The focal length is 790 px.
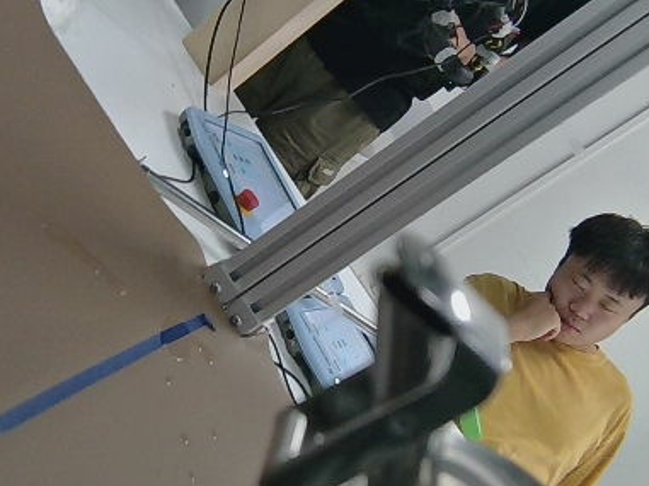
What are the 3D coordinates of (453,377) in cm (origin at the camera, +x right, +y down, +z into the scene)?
(2.5, 2.6, 15.4)

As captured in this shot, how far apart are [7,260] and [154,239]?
175 mm

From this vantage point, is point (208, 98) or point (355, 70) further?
point (355, 70)

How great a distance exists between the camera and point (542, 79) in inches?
22.60

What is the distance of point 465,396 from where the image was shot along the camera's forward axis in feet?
0.509

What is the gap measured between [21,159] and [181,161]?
48.9cm

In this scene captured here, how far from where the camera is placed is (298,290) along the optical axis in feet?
2.133

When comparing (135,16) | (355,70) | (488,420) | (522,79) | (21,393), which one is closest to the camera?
(21,393)

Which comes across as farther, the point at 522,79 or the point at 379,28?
the point at 379,28

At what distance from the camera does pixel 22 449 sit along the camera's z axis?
16.23 inches

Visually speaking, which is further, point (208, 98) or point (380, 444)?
point (208, 98)

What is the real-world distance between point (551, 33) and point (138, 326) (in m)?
0.364

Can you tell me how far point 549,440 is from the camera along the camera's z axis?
1560mm

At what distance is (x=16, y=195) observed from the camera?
53.4cm

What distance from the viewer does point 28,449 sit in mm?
416

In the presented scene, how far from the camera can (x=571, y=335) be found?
5.126 ft

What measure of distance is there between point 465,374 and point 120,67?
99.1 cm

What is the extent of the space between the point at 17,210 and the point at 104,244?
7.9 centimetres

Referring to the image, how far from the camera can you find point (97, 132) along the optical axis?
0.680 meters

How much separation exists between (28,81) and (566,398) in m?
1.286

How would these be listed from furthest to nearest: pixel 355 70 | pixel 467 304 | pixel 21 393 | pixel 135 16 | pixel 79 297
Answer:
pixel 355 70 > pixel 135 16 > pixel 79 297 > pixel 21 393 > pixel 467 304

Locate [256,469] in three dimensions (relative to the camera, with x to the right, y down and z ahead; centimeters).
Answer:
(-5.1, 16.9, 58.5)

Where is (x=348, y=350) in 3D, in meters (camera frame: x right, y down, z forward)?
(0.033, 0.147, 1.079)
